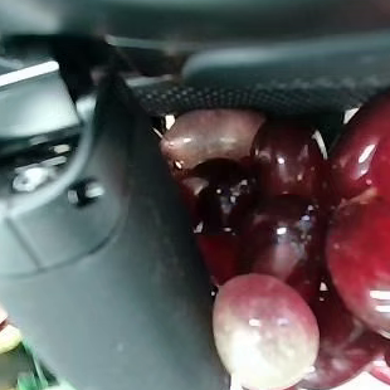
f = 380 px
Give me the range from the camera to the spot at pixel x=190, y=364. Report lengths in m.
about 0.072 m
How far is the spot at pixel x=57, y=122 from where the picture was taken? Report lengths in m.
about 0.055 m
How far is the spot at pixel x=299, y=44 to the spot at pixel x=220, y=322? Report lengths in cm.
about 5.1 cm
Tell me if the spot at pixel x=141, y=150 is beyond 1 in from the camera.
yes
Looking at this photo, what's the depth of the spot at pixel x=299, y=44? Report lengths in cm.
about 5.3 cm
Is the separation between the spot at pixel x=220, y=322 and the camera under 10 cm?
yes
